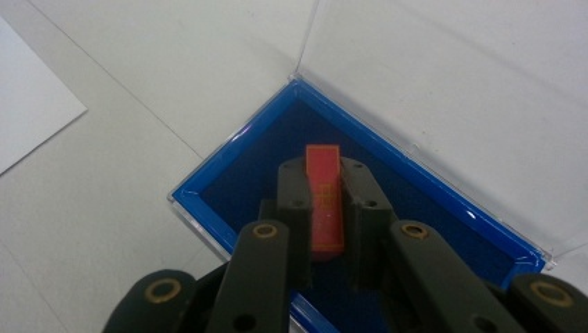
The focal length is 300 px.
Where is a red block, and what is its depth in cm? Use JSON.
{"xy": [323, 199], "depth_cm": 9.3}
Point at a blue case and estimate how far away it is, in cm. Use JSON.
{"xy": [229, 178], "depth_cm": 13.4}
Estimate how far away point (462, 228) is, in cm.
12.5
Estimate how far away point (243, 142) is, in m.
0.139
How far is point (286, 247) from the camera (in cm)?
6.5
